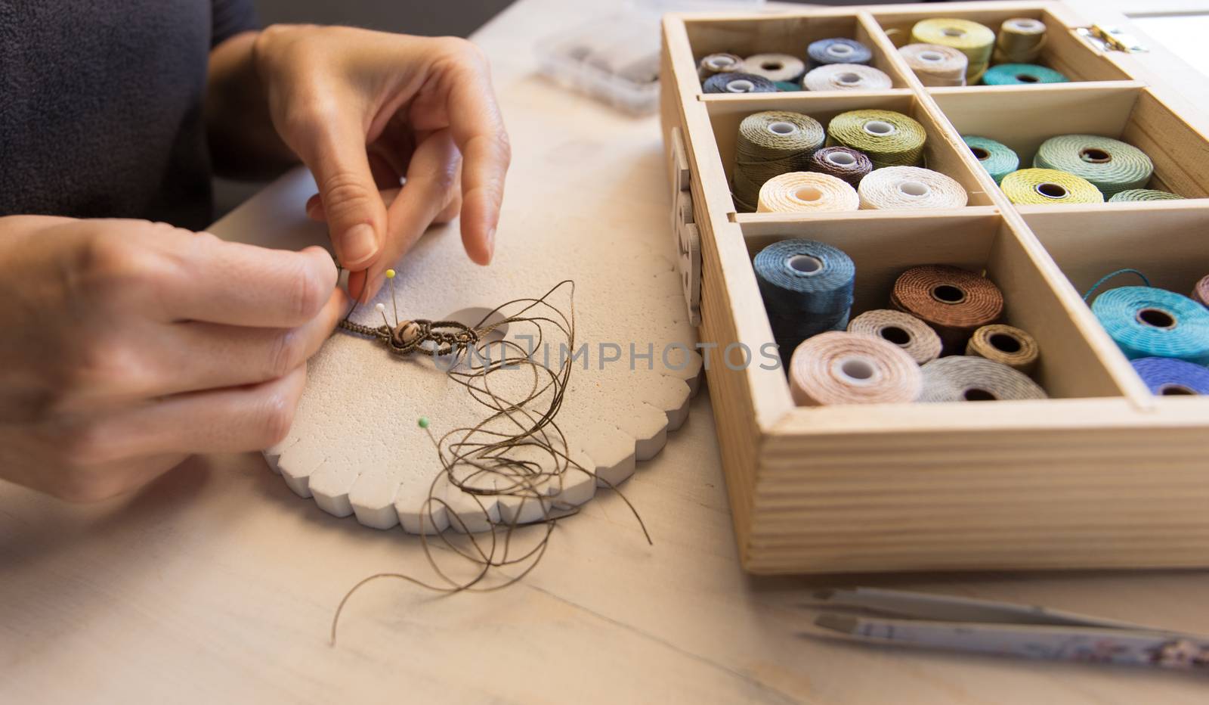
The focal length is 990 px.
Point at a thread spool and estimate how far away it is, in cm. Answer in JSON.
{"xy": [975, 380], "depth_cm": 34.1}
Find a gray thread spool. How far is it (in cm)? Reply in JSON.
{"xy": [771, 150], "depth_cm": 43.5}
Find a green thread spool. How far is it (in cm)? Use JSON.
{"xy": [1097, 161], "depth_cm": 44.8}
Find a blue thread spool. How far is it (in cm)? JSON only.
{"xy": [804, 290], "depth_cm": 35.3}
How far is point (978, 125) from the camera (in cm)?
47.2
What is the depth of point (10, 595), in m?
0.34
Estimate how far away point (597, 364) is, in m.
0.40
